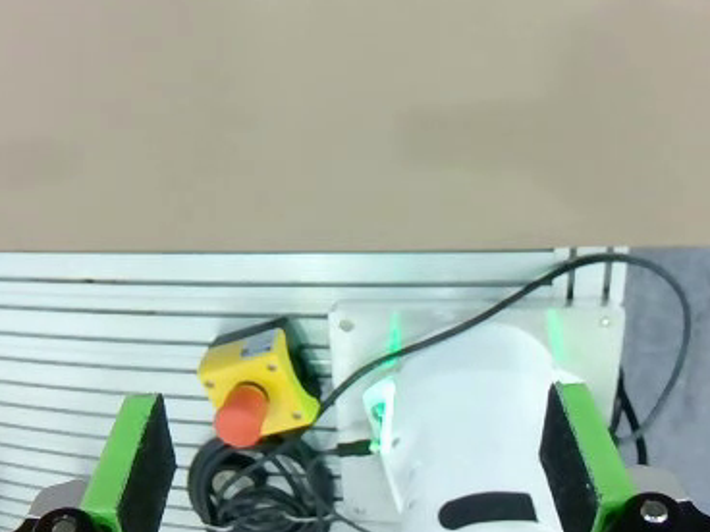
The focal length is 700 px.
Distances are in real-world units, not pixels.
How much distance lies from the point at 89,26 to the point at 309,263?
0.268 meters

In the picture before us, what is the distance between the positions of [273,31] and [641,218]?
22.8 cm

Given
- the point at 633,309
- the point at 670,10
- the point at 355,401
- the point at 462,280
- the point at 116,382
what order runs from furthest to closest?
1. the point at 633,309
2. the point at 116,382
3. the point at 355,401
4. the point at 462,280
5. the point at 670,10

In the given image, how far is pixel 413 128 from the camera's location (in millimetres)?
366

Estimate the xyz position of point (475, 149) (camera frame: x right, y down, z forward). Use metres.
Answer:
(0.064, -0.062, 0.368)

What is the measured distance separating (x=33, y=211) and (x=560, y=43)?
0.329m

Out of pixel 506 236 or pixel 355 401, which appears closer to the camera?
pixel 506 236

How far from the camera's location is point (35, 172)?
40.0 cm

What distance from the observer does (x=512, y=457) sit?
1.416 ft

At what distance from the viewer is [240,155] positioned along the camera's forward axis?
0.382m

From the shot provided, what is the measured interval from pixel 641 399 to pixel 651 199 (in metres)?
1.265

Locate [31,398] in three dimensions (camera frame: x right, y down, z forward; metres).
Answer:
(-0.333, 0.142, 0.669)

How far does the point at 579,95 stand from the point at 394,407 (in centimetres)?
29.9

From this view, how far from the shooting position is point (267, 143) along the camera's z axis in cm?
37.8

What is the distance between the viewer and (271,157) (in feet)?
1.251

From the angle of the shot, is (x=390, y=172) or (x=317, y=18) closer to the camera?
(x=317, y=18)

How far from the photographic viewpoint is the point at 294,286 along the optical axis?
573 mm

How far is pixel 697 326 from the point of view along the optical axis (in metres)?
1.410

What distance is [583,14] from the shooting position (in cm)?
32.9

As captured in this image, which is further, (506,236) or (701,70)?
(506,236)

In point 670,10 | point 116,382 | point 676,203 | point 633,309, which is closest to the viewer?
point 670,10

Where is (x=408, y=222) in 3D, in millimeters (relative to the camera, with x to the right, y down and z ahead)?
(30, -24, 391)

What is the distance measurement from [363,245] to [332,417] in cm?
25.3
